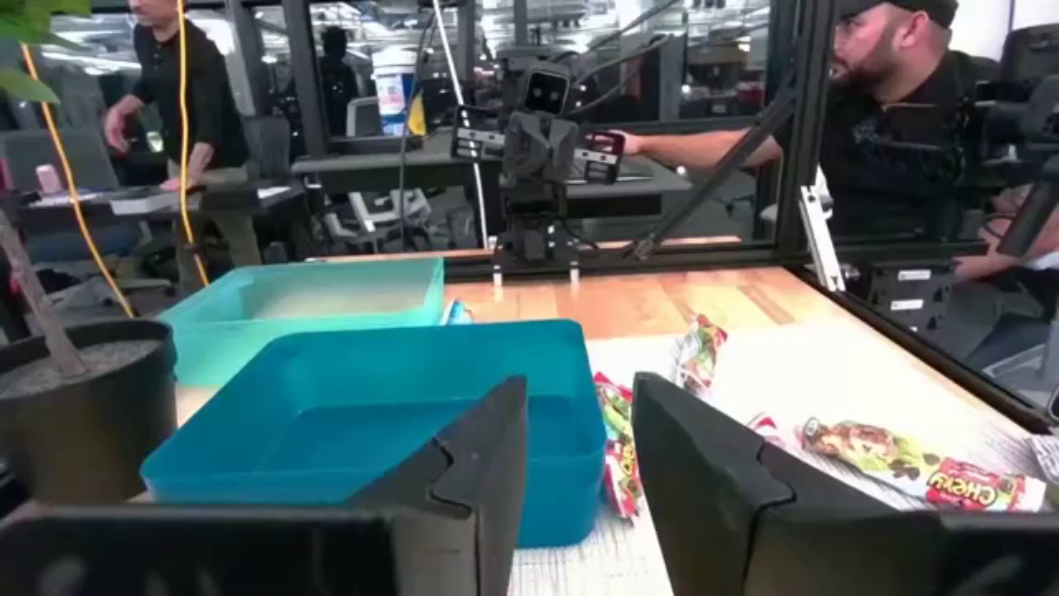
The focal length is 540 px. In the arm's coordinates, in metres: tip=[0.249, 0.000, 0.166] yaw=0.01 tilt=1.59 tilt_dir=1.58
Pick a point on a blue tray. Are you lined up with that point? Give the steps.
Blue tray: pixel (343, 396)
Where the gripper would land if lowered straight down: below the picture
Error right in the picture ≈ -0.185 m
Error up in the picture ≈ 0.321 m
Picture right, in the arm's axes = (cos(yaw), sin(yaw)) = (cos(0.01), sin(0.01)) = (1.000, 0.010)
Picture up, in the arm's axes = (-sin(yaw), cos(yaw)) = (-0.010, 1.000)
Move = error right × picture right + error up × picture up = -0.185 × (1.000, 0.010) + 0.321 × (-0.010, 1.000) = (-0.188, 0.319) m
Goal = tip + move = (0.249, 0.000) + (-0.188, 0.319) = (0.061, 0.319) m
Distance to move = √((-0.188)² + 0.319²) = 0.370 m
Lined up (within 0.02 m)? 0.370 ≥ 0.02, so no
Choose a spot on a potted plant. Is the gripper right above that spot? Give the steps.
Potted plant: pixel (78, 406)
Where the gripper would land if lowered straight down: below the picture
Error right in the picture ≈ -0.291 m
Error up in the picture ≈ 0.187 m
Picture right, in the arm's axes = (cos(yaw), sin(yaw)) = (cos(0.01), sin(0.01)) = (1.000, 0.010)
Picture up, in the arm's axes = (-sin(yaw), cos(yaw)) = (-0.010, 1.000)
Move = error right × picture right + error up × picture up = -0.291 × (1.000, 0.010) + 0.187 × (-0.010, 1.000) = (-0.293, 0.184) m
Goal = tip + move = (0.249, 0.000) + (-0.293, 0.184) = (-0.044, 0.184) m
Distance to move = √((-0.293)² + 0.184²) = 0.346 m
Lined up (within 0.02 m)? 0.346 ≥ 0.02, so no
